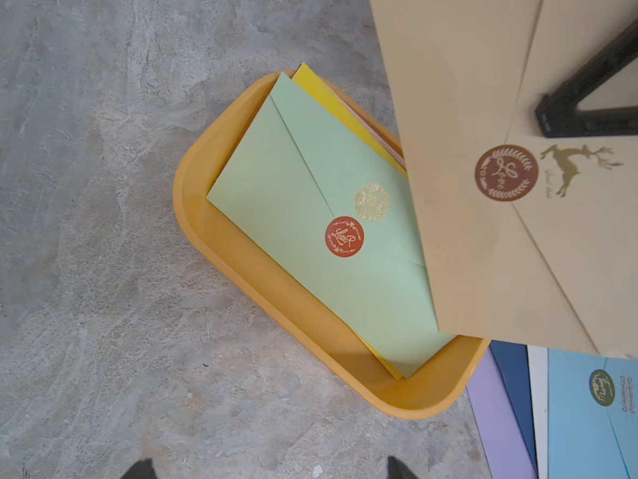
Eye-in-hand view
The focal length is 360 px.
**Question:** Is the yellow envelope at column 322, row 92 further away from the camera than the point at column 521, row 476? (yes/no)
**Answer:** no

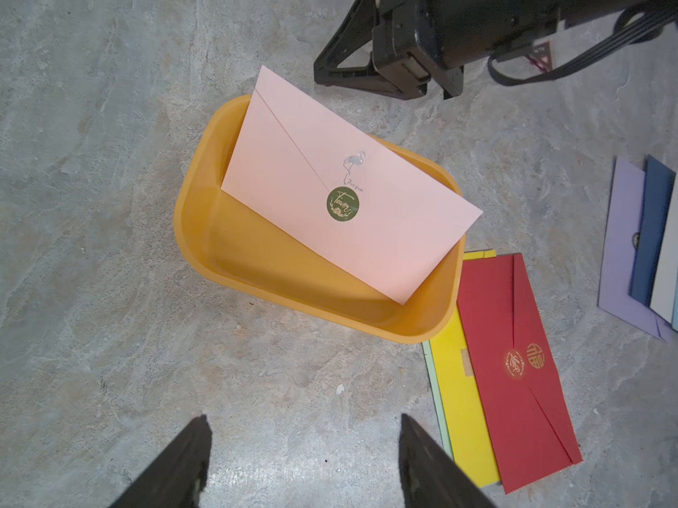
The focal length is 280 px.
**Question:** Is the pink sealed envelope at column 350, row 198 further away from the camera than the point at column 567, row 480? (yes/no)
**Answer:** no

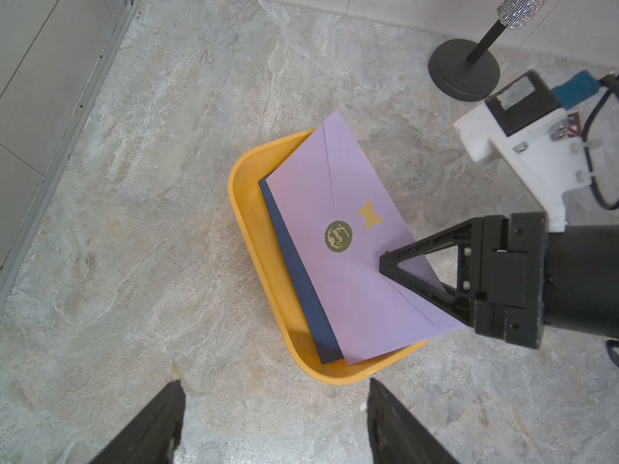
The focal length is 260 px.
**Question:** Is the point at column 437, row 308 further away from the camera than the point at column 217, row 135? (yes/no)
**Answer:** no

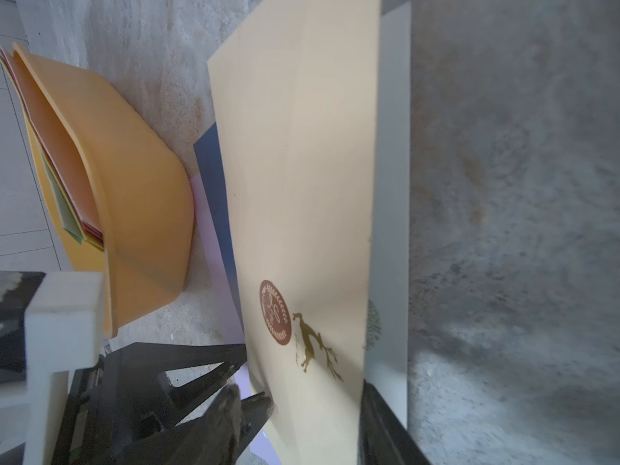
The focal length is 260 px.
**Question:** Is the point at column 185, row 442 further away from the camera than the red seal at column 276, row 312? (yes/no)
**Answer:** no

